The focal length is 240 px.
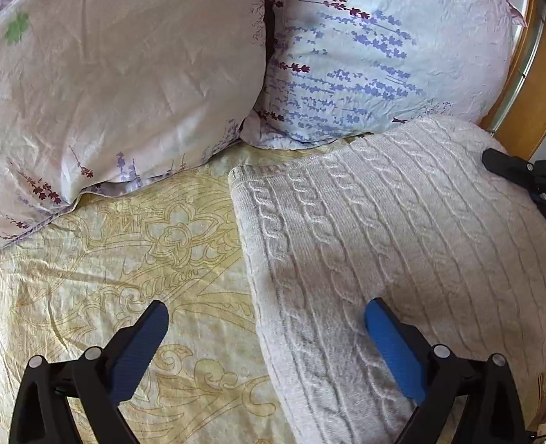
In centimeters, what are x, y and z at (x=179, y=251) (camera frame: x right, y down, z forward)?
(-7.5, 2.3, 18.2)

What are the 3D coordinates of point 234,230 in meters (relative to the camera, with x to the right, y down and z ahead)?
(-0.032, 0.007, 0.199)

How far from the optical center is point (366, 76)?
207 millimetres

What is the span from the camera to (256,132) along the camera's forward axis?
25.9cm

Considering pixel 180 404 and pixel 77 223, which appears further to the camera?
pixel 77 223

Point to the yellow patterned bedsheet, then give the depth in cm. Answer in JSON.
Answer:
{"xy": [112, 247], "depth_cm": 18.3}

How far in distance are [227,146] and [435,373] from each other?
0.271 meters

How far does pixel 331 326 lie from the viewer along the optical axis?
0.112 m

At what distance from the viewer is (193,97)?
16.7 cm

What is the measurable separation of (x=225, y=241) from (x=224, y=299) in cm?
4.9

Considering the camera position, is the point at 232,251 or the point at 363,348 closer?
the point at 363,348

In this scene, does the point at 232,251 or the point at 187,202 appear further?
the point at 187,202

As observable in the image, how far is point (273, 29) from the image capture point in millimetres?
197

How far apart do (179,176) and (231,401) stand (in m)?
0.212

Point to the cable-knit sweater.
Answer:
(405, 247)

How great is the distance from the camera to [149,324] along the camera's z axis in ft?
0.277

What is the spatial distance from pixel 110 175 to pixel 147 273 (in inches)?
4.08

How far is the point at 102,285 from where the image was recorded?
16.2 centimetres

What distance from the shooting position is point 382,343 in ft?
0.287
